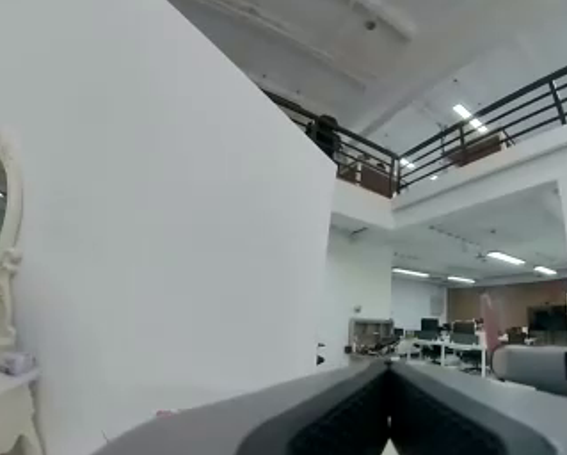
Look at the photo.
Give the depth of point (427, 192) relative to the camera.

2.94 m

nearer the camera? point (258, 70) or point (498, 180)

point (498, 180)

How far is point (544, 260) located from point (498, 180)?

4.06 m

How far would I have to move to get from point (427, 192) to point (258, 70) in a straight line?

4.83 m

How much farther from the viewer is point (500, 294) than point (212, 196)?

3.74 m

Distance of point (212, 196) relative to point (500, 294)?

7.01 m

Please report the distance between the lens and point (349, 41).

4.65 m

